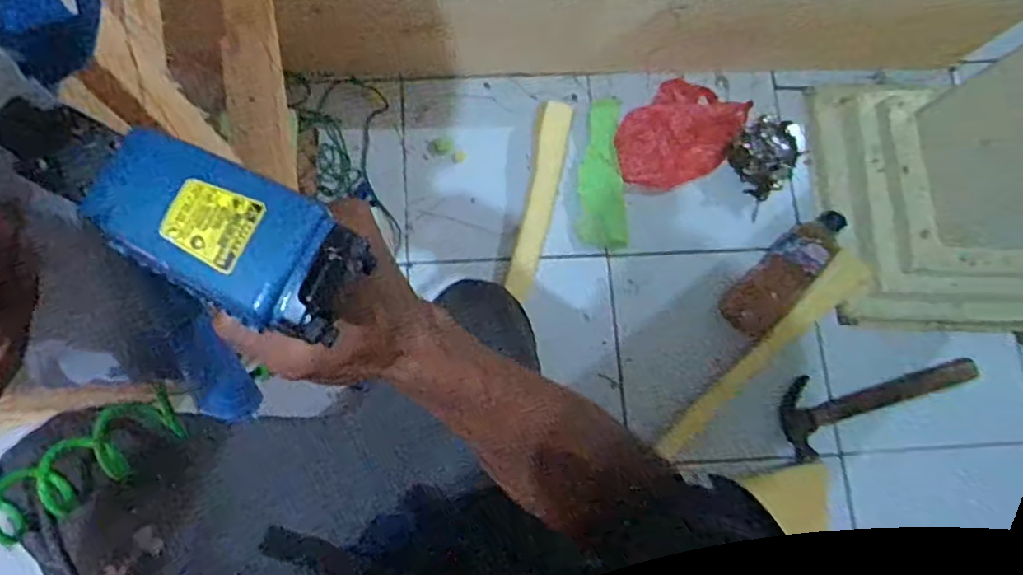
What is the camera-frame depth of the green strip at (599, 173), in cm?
99.3
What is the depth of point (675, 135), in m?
0.993
